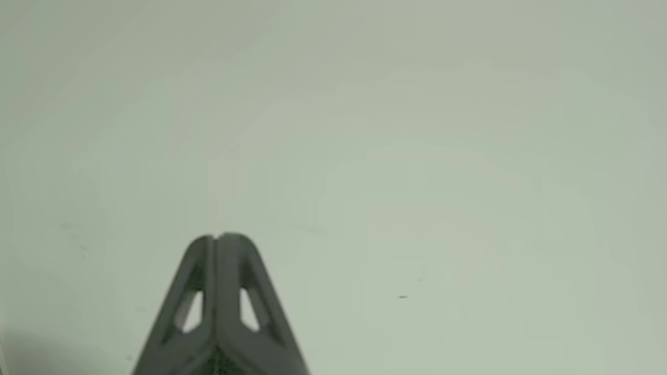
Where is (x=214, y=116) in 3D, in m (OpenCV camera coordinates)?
(-0.109, -0.066, 0.553)

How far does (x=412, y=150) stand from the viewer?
562 millimetres

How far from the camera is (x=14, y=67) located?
22.29 inches

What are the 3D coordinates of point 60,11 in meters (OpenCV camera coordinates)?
(-0.255, -0.168, 0.539)

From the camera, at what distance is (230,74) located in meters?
0.538

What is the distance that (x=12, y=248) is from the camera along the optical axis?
66.7cm

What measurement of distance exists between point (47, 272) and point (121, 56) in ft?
0.970

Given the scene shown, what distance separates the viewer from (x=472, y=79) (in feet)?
1.749

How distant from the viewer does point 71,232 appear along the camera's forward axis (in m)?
0.640

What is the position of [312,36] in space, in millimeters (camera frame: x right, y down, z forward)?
(-19, -126, 522)

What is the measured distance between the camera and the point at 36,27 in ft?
1.791

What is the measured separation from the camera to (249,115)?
1.811 feet

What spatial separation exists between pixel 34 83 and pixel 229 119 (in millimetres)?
213

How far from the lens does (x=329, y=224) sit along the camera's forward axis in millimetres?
596

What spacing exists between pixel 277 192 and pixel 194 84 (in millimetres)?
129
